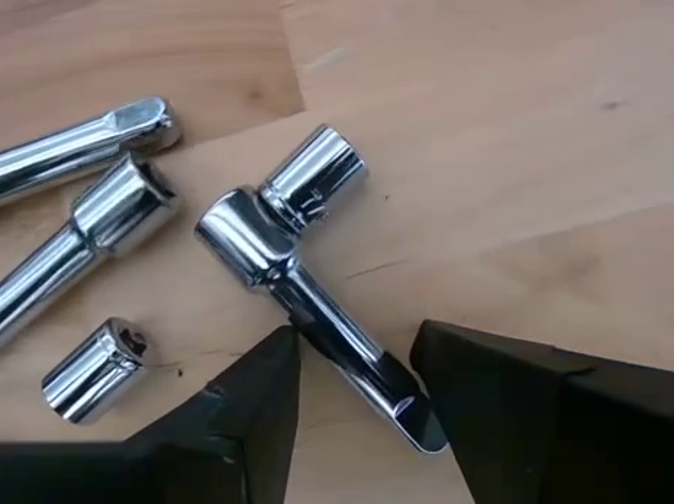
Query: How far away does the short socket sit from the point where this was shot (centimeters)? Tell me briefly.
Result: Looks like 10.3 cm.
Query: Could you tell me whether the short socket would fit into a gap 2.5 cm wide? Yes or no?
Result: yes
